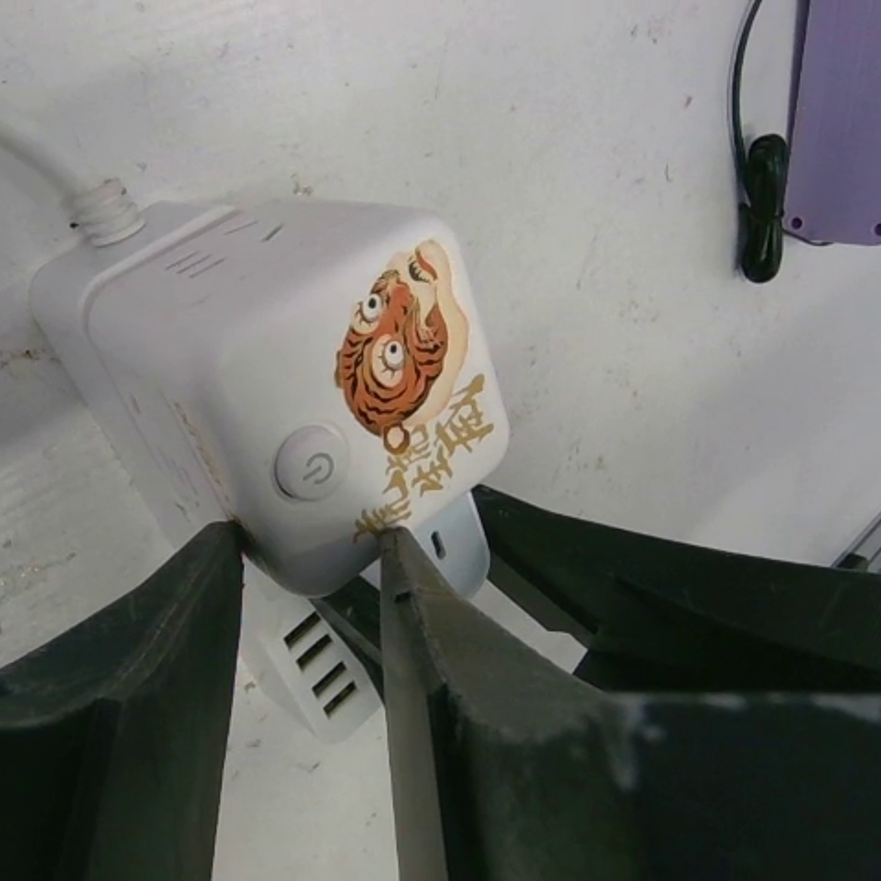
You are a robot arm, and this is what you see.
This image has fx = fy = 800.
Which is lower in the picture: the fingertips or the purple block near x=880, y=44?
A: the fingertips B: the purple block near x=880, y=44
A
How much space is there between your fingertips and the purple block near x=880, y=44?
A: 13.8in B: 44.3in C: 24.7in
A
